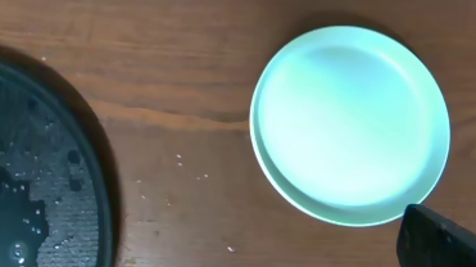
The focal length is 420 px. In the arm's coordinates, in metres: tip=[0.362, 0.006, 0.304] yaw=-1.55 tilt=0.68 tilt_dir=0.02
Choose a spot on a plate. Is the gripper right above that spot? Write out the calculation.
Plate: pixel (348, 109)
Going straight down, the gripper lands at: (187, 207)
Gap right in the image ≈ 0.158 m
Gap up in the image ≈ 0.094 m
Image right, in the arm's axes = (cos(yaw), sin(yaw)) = (cos(-1.55), sin(-1.55)) = (0.021, -1.000)
Image up, in the arm's axes = (-sin(yaw), cos(yaw)) = (1.000, 0.021)
Move = gap right × image right + gap up × image up = 0.158 × (0.021, -1.000) + 0.094 × (1.000, 0.021) = (0.097, -0.156) m
New position = tip + move = (0.362, 0.006) + (0.097, -0.156) = (0.459, -0.150) m
Length of the move = √(0.097² + (-0.156)²) = 0.184 m
Lined up (within 0.02 m)? 0.184 ≥ 0.02, so no
